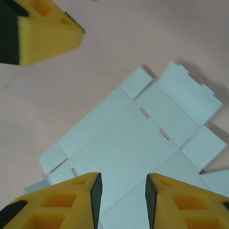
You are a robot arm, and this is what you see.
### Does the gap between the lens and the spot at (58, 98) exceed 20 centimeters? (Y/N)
Y

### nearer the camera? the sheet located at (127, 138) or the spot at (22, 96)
the sheet located at (127, 138)

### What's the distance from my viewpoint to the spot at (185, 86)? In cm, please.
27.3 centimeters

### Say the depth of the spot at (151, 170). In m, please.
0.253 meters

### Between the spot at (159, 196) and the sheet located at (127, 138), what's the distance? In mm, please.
216 millimeters

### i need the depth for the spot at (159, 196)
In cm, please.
6.7 centimeters

